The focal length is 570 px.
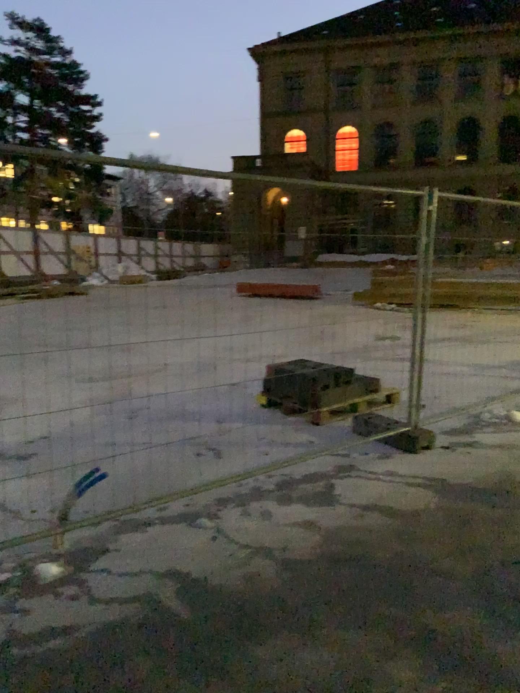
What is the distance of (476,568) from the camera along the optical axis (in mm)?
2812

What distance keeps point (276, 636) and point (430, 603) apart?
0.73 m

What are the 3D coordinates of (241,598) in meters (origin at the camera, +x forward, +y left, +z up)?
(2.54, 0.08, -1.15)

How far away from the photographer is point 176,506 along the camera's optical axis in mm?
3406

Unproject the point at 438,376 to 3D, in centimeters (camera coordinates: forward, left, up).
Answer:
(492, -154, -32)

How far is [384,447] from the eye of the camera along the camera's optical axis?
4.48 metres

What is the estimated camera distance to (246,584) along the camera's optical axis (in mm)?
2643

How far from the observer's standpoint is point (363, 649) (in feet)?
7.33

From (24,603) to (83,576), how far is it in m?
0.29

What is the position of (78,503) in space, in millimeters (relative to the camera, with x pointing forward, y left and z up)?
(3412, 1073, -980)

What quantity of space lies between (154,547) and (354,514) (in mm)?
1179

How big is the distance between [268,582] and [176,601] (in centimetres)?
43

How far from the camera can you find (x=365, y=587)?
264cm

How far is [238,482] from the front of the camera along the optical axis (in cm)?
379

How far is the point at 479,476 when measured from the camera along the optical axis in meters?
3.94

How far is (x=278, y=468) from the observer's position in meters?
4.03
